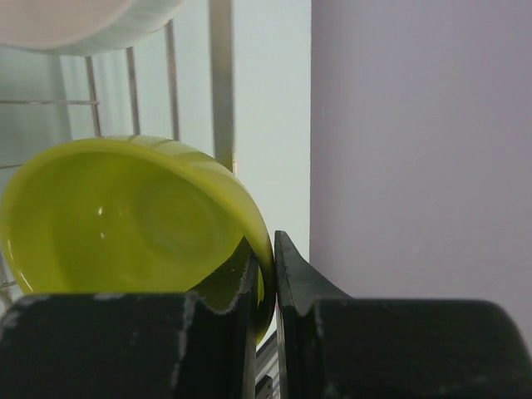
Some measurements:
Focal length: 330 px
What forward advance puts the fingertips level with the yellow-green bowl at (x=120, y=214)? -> around 16 millimetres
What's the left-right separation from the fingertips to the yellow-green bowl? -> left: 73 millimetres
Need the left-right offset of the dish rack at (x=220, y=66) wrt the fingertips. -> left: 24 millimetres
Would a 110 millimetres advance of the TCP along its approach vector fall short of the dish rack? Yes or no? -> no
